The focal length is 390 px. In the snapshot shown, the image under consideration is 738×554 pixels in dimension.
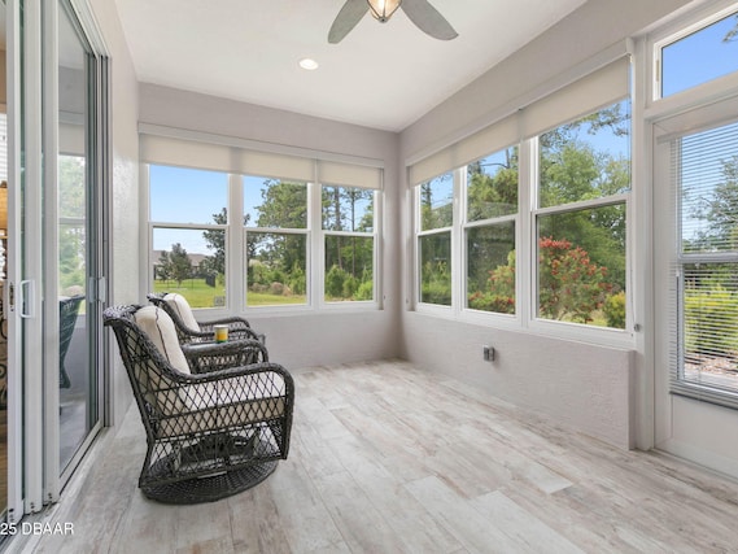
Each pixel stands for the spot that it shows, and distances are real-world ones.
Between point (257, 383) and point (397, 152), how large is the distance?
3.75m

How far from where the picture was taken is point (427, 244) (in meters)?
4.65

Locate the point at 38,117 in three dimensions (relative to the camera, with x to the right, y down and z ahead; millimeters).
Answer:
(-1350, -653, 1640)

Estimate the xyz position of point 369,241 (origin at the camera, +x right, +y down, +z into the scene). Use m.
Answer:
(0.01, -0.44, 4.91)

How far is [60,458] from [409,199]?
399 centimetres

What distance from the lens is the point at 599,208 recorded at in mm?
2650

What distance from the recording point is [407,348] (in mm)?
4761

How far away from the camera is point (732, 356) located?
6.56 ft

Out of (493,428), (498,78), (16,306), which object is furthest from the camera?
(498,78)

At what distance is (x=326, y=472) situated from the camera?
214 centimetres

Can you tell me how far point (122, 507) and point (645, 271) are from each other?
3.08m

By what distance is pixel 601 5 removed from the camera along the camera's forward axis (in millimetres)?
2493

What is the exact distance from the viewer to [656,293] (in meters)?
2.31

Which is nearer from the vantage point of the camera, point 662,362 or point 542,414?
point 662,362

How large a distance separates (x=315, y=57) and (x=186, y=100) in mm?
1514

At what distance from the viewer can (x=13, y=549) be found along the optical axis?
4.82 ft

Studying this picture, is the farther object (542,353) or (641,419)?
(542,353)

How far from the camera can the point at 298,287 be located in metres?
4.54

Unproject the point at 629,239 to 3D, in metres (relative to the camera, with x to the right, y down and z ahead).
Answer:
(1.69, -0.24, 2.44)

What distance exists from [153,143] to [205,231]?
0.95 metres

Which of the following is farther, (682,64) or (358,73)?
(358,73)

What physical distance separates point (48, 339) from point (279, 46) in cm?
268

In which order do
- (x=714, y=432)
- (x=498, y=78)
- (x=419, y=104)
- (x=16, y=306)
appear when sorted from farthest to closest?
1. (x=419, y=104)
2. (x=498, y=78)
3. (x=714, y=432)
4. (x=16, y=306)
